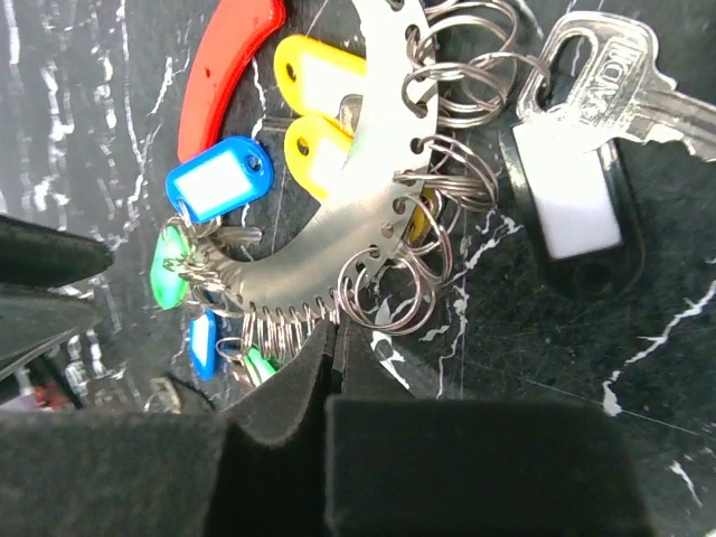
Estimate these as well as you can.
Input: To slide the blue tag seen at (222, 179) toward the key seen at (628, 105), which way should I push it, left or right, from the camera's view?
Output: Right.
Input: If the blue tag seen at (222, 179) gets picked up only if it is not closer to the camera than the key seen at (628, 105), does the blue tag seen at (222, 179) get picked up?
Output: Yes.
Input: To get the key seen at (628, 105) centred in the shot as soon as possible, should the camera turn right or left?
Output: Right.
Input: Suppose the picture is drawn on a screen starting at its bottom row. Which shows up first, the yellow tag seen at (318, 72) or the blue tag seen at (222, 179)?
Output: The blue tag.
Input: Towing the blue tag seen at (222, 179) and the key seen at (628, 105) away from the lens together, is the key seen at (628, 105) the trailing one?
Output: Yes.
